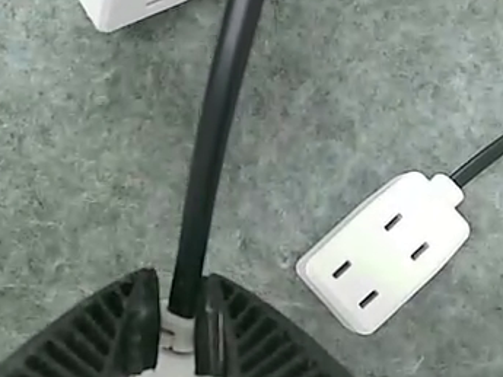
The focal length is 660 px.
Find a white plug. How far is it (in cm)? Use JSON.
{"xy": [404, 233], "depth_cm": 20.4}
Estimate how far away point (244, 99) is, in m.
0.227
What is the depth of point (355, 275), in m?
0.202
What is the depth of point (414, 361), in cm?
22.0
